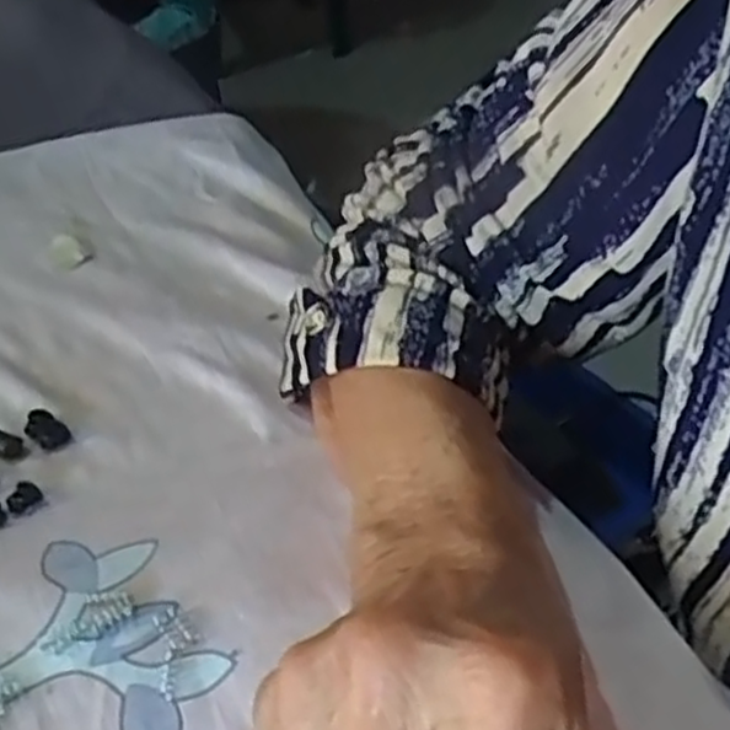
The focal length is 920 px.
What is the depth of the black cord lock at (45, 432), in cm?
34.4
